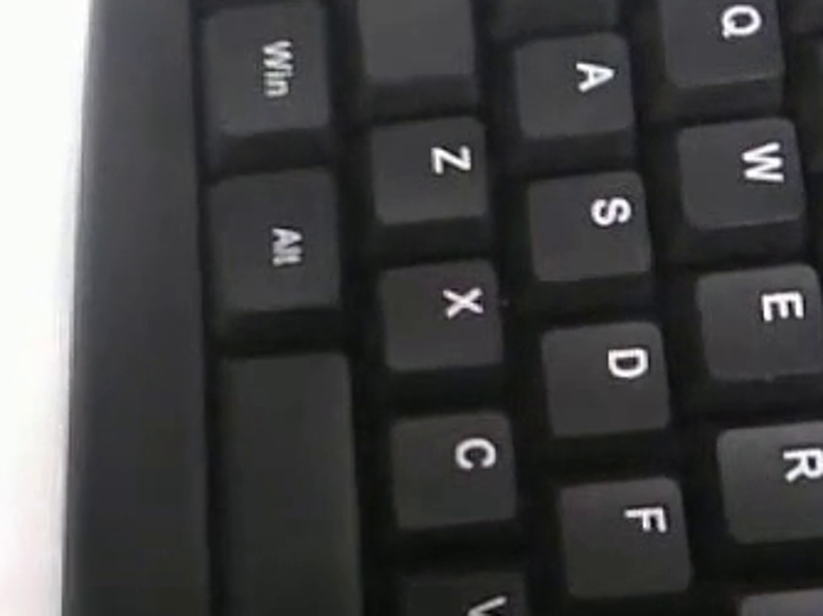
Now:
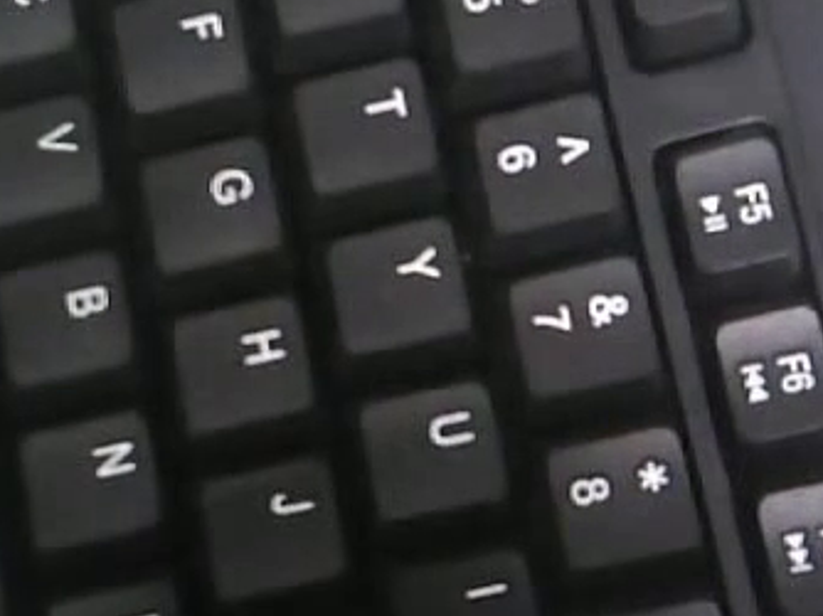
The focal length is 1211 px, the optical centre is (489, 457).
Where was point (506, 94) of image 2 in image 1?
out of view
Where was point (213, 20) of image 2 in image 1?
[655, 512]
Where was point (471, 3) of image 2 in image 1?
out of view
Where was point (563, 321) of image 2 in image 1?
out of view
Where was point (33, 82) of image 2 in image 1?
[465, 546]
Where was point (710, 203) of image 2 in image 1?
out of view
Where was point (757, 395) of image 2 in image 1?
out of view
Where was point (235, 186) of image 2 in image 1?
out of view
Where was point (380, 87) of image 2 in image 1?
out of view
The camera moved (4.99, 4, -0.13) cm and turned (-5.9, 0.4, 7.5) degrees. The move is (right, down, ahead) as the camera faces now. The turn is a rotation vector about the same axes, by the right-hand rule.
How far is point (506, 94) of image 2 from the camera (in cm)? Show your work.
Match in image 1: out of view, so can't triangulate
Estimated depth ≈ 13.8 cm
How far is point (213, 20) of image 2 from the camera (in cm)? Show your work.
Match in image 1: (655, 512)
Lens distortion: small
Without the rotation = (655, 512) rotated by (5.9, -0.4, -7.5) degrees = (644, 366)
Shift in x = 644 - 213 = 431 px
Pixels from centre = 644 - 489 = 155 px
Depth = (focal length × move right - pixels from centre × move ahead) / shift = (1211 × 4.99 - 155 × (-0.13)) / 431 = (6042.89 - (-20.15)) / 431 = 6063.04 / 431 = 14.1 cm
